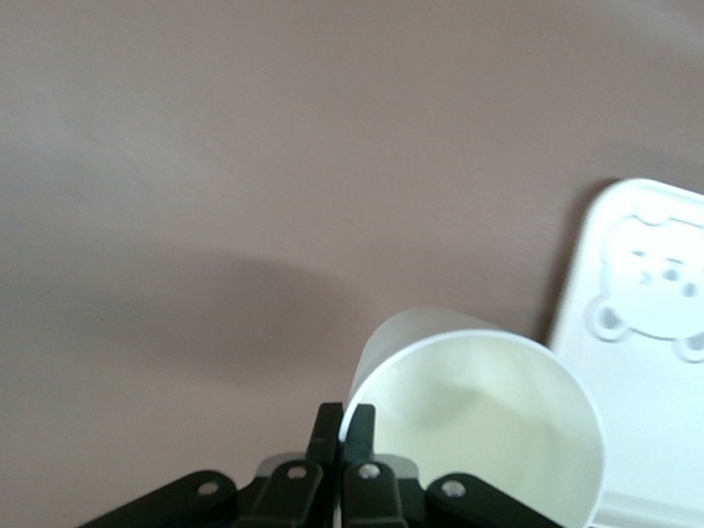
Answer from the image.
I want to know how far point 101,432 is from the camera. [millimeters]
315 mm.
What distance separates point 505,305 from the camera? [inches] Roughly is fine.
12 in.
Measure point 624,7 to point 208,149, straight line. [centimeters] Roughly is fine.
27 cm.
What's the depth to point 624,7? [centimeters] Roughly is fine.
30 cm.
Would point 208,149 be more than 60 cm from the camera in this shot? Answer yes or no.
No.
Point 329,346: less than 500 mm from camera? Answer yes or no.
Yes.
